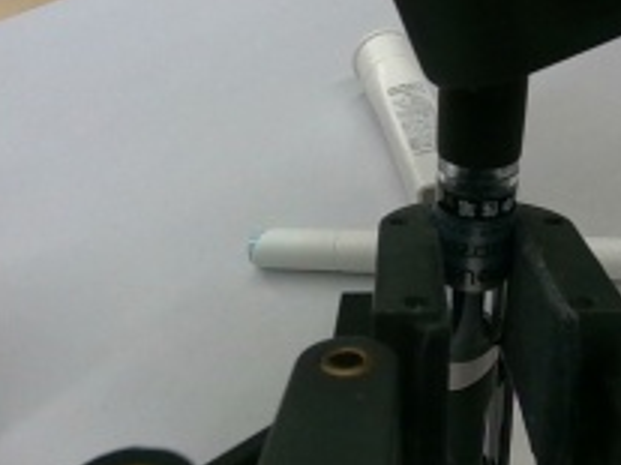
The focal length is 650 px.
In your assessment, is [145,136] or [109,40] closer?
[145,136]

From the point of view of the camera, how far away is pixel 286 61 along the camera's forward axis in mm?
303

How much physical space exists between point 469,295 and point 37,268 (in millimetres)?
179

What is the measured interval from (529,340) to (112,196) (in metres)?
0.200

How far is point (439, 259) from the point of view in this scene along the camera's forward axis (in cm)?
8.7

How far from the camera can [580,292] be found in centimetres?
7.5

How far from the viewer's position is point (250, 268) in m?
0.216

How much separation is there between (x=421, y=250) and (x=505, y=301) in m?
0.019

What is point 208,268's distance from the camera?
0.220 meters

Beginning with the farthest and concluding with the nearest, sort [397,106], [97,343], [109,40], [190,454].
1. [109,40]
2. [397,106]
3. [97,343]
4. [190,454]

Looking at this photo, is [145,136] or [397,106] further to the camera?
[145,136]

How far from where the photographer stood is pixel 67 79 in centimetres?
32.3

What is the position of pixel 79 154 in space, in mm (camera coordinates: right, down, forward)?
(-90, -31, 277)

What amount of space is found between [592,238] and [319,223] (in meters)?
0.091

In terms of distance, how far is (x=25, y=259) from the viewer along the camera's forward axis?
0.238 m

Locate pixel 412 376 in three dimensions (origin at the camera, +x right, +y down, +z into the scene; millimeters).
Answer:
(12, 17, 76)

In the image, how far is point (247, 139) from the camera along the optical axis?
266mm

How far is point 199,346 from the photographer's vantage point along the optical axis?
19.9cm

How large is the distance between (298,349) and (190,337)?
33 millimetres

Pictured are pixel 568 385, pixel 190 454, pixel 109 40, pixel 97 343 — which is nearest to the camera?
pixel 568 385

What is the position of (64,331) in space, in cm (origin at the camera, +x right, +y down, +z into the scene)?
(-7.3, 3.0, 21.3)

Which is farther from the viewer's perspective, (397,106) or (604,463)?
(397,106)
